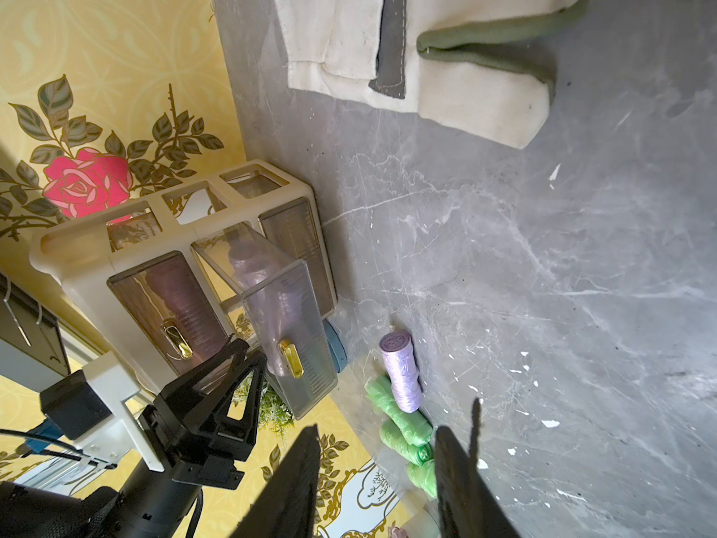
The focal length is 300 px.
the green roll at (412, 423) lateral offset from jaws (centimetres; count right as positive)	+6
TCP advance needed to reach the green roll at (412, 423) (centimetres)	22
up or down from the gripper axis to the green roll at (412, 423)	down
